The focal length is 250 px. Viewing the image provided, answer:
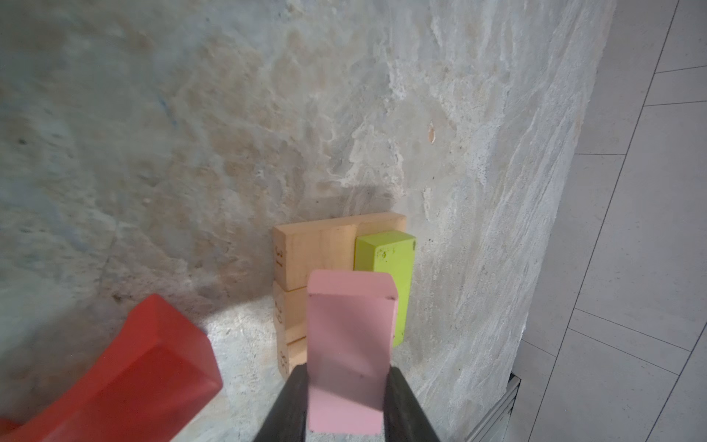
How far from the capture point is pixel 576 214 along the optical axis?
0.404 meters

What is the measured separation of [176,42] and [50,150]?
46 millimetres

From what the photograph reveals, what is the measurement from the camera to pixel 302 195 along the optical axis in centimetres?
11.6

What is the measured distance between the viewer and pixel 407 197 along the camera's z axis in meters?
0.161

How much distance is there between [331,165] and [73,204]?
0.301 feet

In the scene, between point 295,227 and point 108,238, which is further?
point 295,227

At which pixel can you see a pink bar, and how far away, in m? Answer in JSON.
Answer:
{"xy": [346, 336], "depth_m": 0.081}

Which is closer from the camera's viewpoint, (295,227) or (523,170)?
(295,227)

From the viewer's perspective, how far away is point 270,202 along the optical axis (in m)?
0.108

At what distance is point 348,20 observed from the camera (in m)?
0.108

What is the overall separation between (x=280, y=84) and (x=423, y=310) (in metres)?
0.187

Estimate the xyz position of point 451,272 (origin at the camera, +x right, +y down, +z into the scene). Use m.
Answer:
(0.099, 0.031, 0.222)

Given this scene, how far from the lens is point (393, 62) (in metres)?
0.128

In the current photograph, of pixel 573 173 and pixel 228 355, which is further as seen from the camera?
pixel 573 173

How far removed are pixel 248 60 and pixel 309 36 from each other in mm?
28

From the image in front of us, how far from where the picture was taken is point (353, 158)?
0.128m

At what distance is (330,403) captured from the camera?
0.297 ft

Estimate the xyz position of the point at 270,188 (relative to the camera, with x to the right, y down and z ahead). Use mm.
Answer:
(-31, -19, 106)
